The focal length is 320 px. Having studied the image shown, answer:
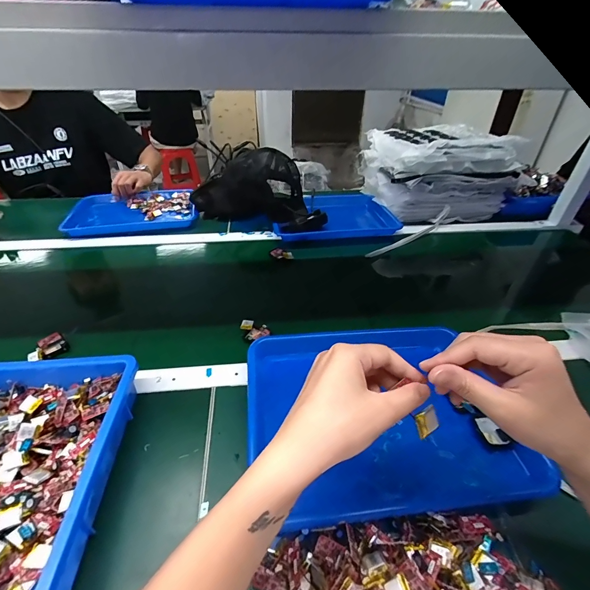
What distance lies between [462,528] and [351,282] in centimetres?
69.5

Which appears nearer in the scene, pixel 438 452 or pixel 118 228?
pixel 438 452

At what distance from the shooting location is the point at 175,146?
217.7 cm

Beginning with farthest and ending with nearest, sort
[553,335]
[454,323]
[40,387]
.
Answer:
[454,323], [553,335], [40,387]

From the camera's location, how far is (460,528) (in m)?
0.307

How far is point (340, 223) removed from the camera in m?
0.920

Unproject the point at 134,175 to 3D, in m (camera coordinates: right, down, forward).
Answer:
(-0.454, -0.339, 0.913)

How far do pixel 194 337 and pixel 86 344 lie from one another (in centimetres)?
17.1

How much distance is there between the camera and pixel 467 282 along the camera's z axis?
0.933 metres

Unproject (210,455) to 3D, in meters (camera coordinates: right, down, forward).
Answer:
(-0.099, 0.189, 0.380)

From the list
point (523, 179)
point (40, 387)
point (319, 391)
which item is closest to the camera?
point (319, 391)

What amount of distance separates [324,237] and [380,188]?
0.706 feet

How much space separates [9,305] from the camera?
108.5 centimetres

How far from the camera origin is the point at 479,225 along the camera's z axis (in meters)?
0.716

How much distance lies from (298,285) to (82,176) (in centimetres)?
79.2

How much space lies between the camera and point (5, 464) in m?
0.342

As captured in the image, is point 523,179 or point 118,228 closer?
point 523,179

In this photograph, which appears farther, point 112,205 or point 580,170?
point 112,205

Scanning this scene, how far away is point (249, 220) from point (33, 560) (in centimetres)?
69.2

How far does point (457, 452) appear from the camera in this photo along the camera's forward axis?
368mm

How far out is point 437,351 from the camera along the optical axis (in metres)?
0.483

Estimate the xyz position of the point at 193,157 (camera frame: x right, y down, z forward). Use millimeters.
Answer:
(-721, -980, 2306)

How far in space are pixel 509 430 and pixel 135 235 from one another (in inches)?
34.68
